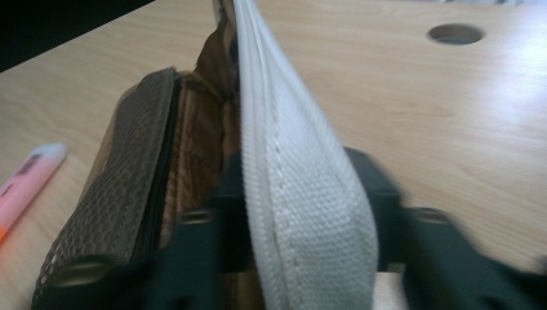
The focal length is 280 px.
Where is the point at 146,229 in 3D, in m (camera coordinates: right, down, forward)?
(-0.044, 0.026, 0.096)

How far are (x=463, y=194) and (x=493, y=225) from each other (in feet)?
0.069

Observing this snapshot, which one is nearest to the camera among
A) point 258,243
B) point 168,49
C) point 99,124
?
point 258,243

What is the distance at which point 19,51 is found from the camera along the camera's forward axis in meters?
0.480

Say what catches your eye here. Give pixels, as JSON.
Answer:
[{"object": "brown mesh pocket", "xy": [121, 194]}]

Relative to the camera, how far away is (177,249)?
6.0cm

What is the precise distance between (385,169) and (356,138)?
0.034 metres

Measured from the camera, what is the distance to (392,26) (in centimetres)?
31.7

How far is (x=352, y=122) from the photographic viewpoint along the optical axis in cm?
21.5

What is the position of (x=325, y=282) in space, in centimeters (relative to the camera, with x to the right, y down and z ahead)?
(1.2, 2.9, 6.3)

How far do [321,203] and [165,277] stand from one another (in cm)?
3.6

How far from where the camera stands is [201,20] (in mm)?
443

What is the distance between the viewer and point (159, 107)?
172 mm

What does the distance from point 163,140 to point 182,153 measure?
0.013 metres

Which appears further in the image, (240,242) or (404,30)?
(404,30)

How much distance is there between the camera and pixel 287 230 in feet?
0.203

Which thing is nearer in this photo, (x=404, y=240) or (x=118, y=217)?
(x=404, y=240)

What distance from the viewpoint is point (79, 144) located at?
0.258 metres
